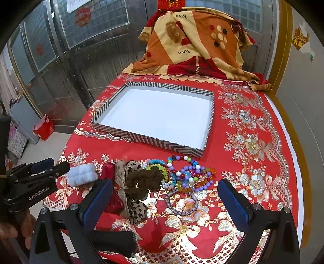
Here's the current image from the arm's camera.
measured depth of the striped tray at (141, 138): 11.2 inches
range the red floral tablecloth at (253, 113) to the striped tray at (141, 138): 14.7 inches
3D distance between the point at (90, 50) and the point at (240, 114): 43.6 inches
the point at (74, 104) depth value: 45.0 inches
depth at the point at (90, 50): 26.0 inches
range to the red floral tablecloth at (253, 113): 13.4 inches
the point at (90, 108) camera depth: 15.8 inches
